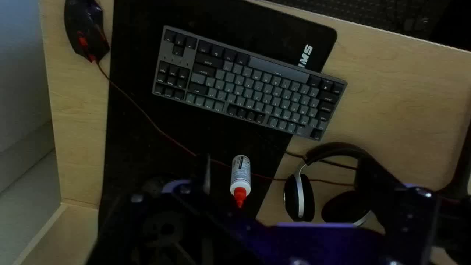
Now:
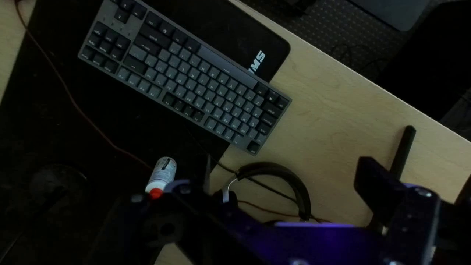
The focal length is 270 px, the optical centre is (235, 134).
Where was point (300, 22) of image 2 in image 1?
out of view
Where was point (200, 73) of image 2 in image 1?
[254, 81]
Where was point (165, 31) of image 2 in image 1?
[216, 54]
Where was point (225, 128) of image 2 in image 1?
[286, 123]
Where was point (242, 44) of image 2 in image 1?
[288, 43]
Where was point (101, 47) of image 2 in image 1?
[168, 82]
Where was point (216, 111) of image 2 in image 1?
[275, 111]
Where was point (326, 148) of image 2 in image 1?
[392, 118]
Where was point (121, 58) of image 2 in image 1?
[185, 86]
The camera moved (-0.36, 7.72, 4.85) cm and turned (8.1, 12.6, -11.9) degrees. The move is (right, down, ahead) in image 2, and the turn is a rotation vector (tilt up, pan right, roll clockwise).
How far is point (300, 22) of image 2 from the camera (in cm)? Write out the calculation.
In image 1: out of view, so can't triangulate
Depth: about 126.4 cm
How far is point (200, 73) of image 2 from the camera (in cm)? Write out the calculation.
In image 1: (254, 81)
Lens distortion: small
Corrected for the turn = (254, 81) rotated by (-8.1, -12.6, 11.9) degrees = (201, 118)
Parallax in y = 118 - 73 = 45 px
Pixels from centre = 118 - 134 = -16 px
Depth = (focal length * move down - pixels from centre * move ahead) / parallax = (270 * 7.72 - (-16) * 4.85) / 45 = (2084.4 - (-77.6)) / 45 = 2162 / 45 = 48.0 cm
